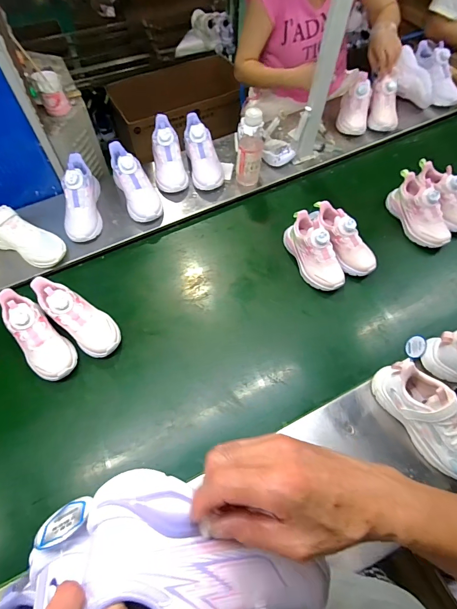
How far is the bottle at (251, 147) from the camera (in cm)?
85.1
